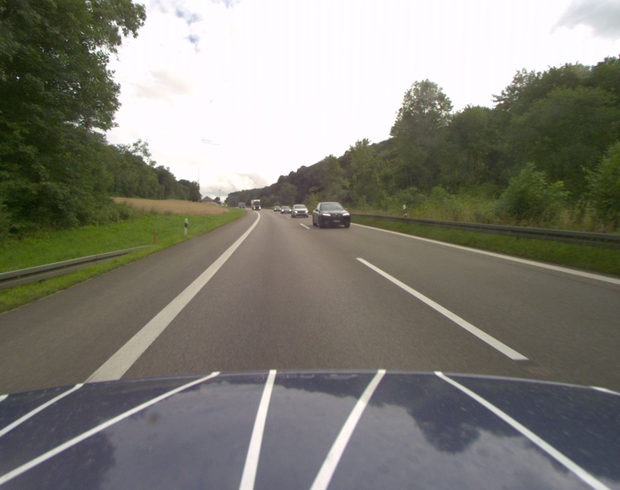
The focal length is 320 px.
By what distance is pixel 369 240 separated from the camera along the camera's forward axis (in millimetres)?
14648

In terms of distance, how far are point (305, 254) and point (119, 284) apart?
5.67 meters

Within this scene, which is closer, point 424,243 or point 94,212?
point 424,243

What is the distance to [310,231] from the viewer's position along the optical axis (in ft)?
62.8

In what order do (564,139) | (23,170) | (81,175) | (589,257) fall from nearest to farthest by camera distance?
(589,257) → (23,170) → (81,175) → (564,139)

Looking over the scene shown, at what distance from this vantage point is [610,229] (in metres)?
9.72

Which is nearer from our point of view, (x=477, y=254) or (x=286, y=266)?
(x=286, y=266)

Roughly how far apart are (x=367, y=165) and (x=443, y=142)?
18883 millimetres

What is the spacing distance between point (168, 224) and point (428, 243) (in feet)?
53.2

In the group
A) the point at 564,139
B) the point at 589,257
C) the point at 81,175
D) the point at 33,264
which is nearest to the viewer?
the point at 589,257

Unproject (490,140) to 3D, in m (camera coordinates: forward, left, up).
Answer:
(56.01, -29.58, 17.55)

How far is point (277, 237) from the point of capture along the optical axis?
1651 cm

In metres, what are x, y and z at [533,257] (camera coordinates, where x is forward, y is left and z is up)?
(9.14, -5.66, -0.26)

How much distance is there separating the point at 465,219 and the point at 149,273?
14102 mm

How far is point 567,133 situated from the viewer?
27396 mm

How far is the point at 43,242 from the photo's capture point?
11762 millimetres

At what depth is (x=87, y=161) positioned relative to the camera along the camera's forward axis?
15508 millimetres

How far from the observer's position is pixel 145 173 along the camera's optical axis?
23.9 metres

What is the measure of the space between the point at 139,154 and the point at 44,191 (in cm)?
1521

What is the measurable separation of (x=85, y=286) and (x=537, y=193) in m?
15.7

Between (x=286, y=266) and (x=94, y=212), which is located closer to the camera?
(x=286, y=266)

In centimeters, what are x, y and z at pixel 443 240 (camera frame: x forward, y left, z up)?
(1330, -508, 25)

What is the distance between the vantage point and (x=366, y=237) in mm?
15717
